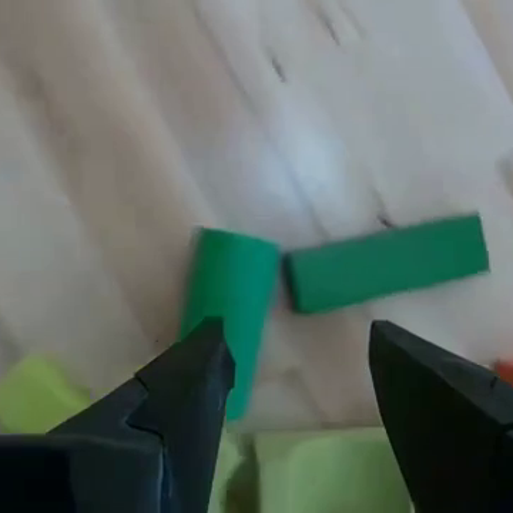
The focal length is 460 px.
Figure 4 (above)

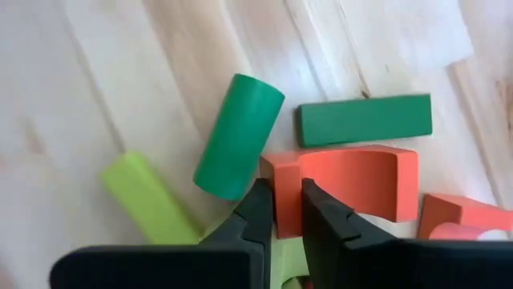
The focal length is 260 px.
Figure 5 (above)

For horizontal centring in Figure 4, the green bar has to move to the left.
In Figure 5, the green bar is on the right.
